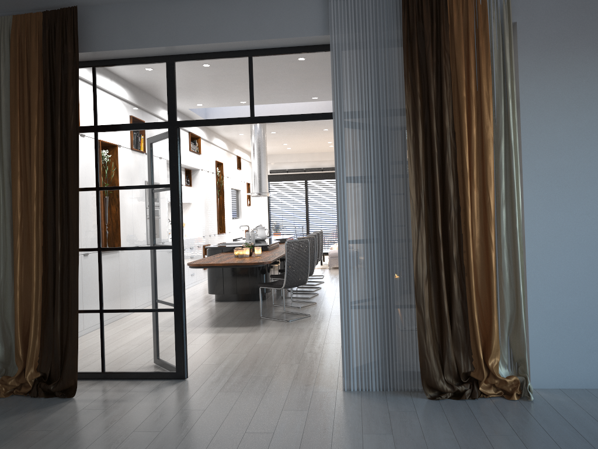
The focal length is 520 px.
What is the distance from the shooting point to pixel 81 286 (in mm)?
4407

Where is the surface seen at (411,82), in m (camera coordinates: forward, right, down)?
(3.78, 0.82, -0.93)

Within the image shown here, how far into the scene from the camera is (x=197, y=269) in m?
10.6

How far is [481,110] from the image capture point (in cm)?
376

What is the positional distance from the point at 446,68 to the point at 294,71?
1.20 m

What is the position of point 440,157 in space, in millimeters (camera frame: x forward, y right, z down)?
(3806, 1041, -392)

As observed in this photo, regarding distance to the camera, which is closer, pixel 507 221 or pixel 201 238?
pixel 507 221

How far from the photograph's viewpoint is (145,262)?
14.3 feet

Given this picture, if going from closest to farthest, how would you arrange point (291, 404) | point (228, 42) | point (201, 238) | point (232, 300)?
point (291, 404) → point (228, 42) → point (232, 300) → point (201, 238)

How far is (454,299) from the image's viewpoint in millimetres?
3728

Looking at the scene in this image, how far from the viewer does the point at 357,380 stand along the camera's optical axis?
3.91m

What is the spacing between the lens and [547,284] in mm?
3793

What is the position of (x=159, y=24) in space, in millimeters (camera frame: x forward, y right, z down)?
(4119, -1108, -1483)

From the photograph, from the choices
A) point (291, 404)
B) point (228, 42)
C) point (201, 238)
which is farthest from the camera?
point (201, 238)

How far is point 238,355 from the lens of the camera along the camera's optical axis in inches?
196

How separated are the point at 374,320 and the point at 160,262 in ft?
5.99

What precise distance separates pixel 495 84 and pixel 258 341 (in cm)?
344

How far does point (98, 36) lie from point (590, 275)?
4196 millimetres

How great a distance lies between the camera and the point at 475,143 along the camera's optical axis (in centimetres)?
376

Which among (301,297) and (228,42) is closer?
(228,42)

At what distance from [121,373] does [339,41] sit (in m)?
3.24

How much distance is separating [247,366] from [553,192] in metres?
2.89

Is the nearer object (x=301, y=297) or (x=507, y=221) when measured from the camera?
(x=507, y=221)
